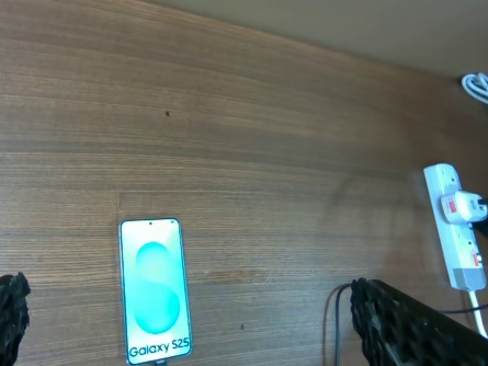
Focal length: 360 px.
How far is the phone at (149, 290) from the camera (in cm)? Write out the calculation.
Physical span: about 6.9 cm
Opposite edges: (123, 293), (187, 288)
Span in the image = sqrt((187 - 123)^2 + (293 - 288)^2) = 64 px
Distance from the camera = focal length * physical span / span in the image = 360 * 6.9 / 64 = 38.8 cm
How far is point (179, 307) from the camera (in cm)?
38.1
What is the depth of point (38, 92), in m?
0.404
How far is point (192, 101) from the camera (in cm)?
47.9
